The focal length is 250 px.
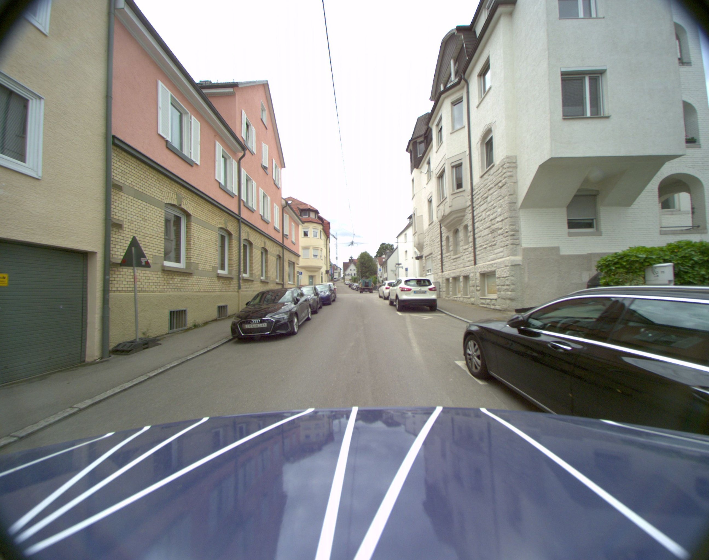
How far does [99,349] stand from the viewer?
542 cm

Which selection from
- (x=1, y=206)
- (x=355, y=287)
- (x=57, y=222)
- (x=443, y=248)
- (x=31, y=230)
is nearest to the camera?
(x=1, y=206)

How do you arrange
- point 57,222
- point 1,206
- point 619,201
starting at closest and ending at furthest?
point 1,206, point 57,222, point 619,201

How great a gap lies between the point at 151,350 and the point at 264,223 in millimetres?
10695

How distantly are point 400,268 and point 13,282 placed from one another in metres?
41.5

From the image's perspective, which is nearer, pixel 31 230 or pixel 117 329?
pixel 31 230

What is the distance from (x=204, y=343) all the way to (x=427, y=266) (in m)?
17.3

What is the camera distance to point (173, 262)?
8507 millimetres

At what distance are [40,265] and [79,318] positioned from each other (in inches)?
49.4

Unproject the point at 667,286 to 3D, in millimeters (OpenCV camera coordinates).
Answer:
(5868, 62, 4694)

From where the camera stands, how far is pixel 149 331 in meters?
6.79

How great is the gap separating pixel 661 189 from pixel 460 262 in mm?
8270

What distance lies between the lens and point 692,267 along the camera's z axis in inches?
196

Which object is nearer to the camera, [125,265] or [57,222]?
[57,222]

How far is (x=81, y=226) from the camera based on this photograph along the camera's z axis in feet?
17.1

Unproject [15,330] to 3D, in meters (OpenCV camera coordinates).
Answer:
(-5.92, 0.82, 4.33)

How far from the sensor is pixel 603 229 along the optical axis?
9153 mm

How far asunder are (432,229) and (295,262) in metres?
12.2

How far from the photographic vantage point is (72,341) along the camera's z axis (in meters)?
5.19

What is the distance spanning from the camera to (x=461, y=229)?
532 inches

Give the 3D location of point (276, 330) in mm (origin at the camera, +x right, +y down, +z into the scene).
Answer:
(-2134, 1284, 6677)

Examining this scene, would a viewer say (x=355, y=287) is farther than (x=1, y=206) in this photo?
Yes

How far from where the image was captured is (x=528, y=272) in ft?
29.6
